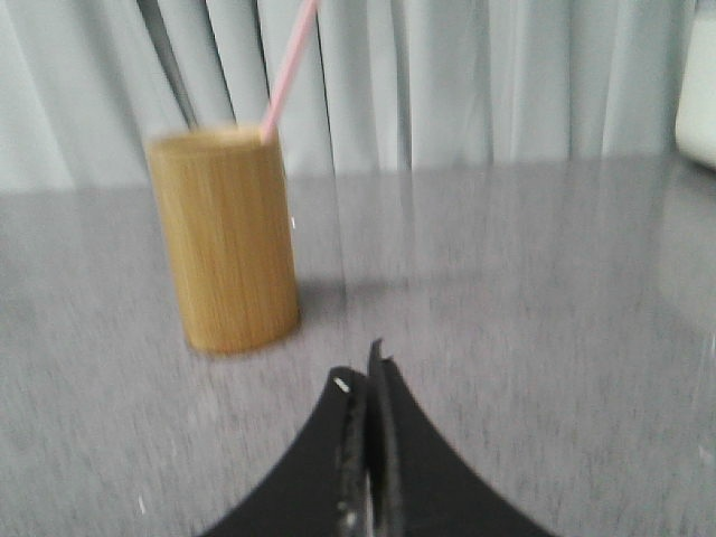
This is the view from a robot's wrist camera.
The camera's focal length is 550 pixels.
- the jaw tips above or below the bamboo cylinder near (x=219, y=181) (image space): below
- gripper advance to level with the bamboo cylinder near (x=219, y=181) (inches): 8.4
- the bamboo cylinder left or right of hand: left
